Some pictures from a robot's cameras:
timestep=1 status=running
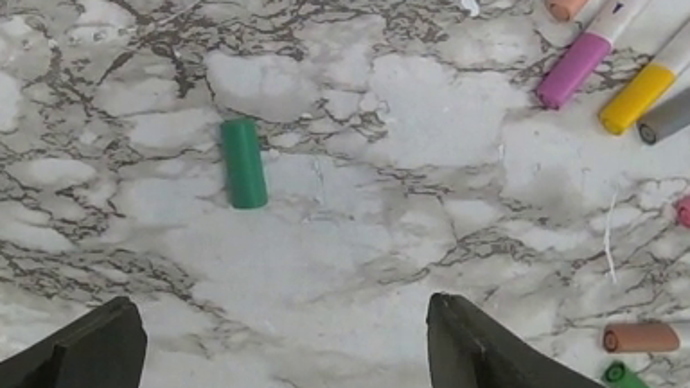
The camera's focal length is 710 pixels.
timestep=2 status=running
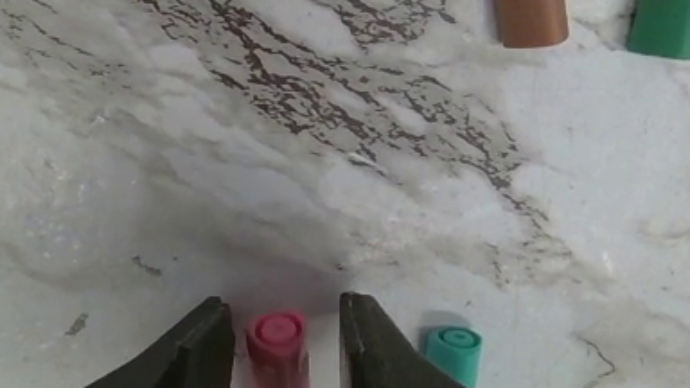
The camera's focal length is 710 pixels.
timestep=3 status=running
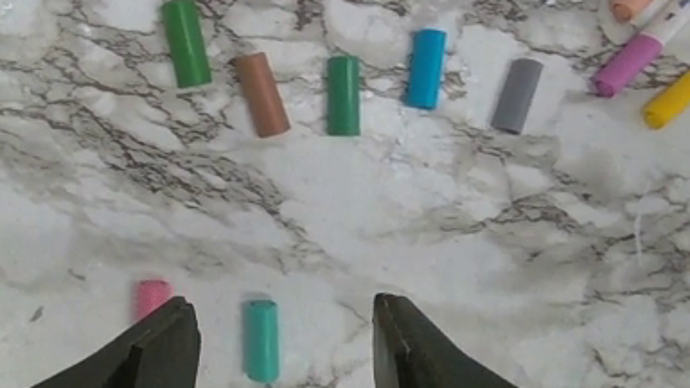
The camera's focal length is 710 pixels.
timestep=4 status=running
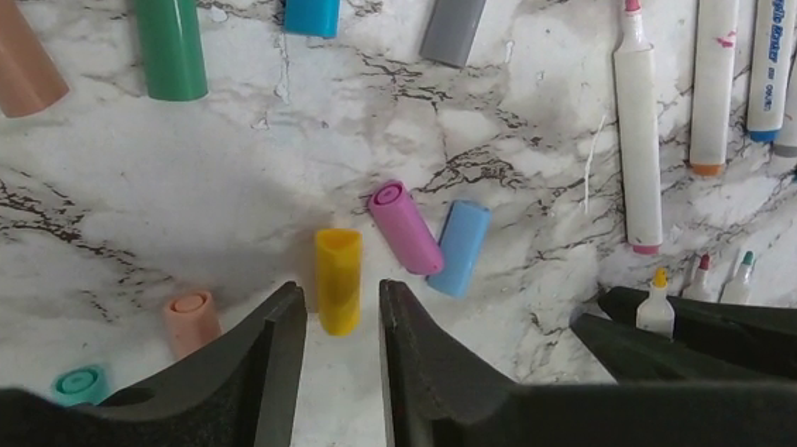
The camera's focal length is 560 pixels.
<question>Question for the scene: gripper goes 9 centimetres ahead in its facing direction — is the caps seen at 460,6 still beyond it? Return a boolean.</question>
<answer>False</answer>
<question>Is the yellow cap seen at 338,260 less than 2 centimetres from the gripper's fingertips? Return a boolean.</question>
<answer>True</answer>
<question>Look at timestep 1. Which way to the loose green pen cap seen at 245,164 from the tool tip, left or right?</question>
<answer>Left</answer>
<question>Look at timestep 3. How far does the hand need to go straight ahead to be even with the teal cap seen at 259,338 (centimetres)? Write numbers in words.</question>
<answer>Six centimetres</answer>
